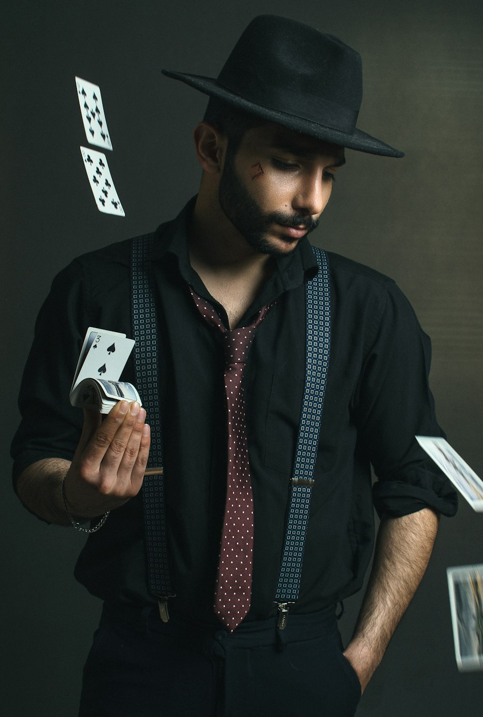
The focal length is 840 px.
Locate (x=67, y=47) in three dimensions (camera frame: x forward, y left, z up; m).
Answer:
(2.78, 0.57, 1.03)

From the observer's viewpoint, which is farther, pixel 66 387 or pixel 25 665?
pixel 25 665

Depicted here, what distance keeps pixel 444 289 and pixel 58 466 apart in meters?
1.66

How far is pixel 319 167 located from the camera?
164cm

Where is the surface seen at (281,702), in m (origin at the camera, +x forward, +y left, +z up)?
(1.64, -0.08, -0.67)

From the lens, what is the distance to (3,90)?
2779mm

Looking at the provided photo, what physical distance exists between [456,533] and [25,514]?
1488mm

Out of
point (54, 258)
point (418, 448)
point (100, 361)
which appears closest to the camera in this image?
point (100, 361)

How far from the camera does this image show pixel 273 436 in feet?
5.52

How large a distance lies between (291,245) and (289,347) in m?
0.21

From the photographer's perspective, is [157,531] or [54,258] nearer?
[157,531]

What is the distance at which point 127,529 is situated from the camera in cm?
167

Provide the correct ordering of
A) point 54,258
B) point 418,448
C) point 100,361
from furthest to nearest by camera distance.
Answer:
point 54,258
point 418,448
point 100,361

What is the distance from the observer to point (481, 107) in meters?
2.83

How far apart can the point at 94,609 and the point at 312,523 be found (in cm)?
153

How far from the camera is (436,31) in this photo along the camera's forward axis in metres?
2.81

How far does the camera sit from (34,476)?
65.6 inches

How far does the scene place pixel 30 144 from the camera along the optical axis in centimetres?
280

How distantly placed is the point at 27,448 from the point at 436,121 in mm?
1834

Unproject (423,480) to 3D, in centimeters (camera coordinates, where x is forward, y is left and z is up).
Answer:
(182, -40, -27)

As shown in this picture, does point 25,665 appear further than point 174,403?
Yes

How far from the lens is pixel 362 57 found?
9.19ft

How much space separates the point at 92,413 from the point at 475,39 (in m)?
2.11
